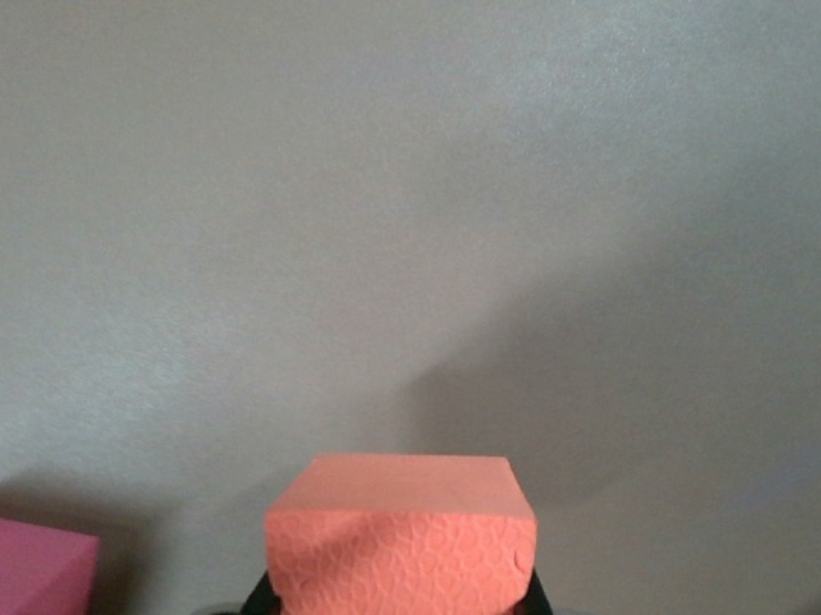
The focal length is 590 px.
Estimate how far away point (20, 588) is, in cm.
19.6
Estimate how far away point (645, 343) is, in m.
0.240
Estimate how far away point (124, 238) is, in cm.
21.9
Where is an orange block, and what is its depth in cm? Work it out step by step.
Location: (401, 556)
Edges: (277, 592), (524, 592)
Size in the image = 524 - 277 = 247 px
Physical size: about 5.3 cm
Depth = focal length * physical size / size in the image = 590 * 5.3 / 247 = 12.7 cm
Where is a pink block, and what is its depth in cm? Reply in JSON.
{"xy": [19, 577], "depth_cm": 20.1}
